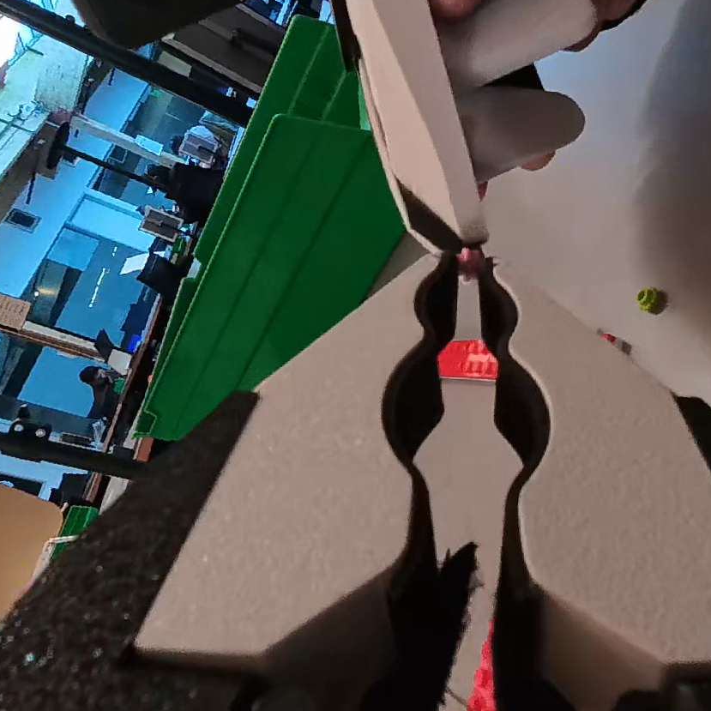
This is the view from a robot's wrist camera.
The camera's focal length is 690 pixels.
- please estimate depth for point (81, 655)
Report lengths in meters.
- 0.069 m
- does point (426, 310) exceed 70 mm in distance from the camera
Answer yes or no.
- yes
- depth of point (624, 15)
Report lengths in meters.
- 0.203 m
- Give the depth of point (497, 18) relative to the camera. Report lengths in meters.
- 0.162 m
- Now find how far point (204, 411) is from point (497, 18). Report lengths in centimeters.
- 41.4 cm
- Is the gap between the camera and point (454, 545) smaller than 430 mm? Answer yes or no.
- yes
